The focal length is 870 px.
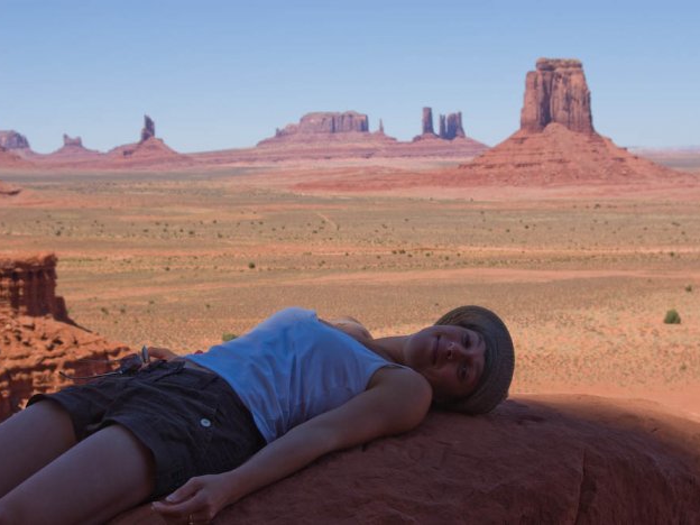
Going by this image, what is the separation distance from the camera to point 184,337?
61.5ft

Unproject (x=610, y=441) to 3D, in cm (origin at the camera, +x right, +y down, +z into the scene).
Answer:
(109, 75, 361)

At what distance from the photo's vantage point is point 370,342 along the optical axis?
3612 millimetres

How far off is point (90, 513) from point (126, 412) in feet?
1.14

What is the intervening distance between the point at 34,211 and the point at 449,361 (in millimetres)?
62614

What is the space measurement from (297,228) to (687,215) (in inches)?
1018

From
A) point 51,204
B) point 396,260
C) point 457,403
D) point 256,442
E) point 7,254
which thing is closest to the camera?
point 256,442

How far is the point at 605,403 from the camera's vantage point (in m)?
4.39

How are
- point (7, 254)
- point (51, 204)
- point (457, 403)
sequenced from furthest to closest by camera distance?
1. point (51, 204)
2. point (7, 254)
3. point (457, 403)

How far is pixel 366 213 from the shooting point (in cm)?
6208

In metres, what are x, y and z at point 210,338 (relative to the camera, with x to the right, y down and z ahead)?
(-2.97, 1.61, 18.50)

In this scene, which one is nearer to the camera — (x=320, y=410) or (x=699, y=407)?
(x=320, y=410)

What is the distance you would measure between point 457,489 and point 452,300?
21003 mm

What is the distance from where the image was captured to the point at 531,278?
27.7 m

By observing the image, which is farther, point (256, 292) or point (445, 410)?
point (256, 292)

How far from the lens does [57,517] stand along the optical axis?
2486 millimetres

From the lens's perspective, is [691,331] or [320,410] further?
[691,331]

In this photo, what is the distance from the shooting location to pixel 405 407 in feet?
10.5

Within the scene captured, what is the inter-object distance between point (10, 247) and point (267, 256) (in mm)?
11112

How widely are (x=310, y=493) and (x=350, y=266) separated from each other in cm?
2989

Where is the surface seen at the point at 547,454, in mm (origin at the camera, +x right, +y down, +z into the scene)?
(756, 735, 3301)

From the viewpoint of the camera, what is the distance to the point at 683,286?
24.6 metres

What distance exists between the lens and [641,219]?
180 ft
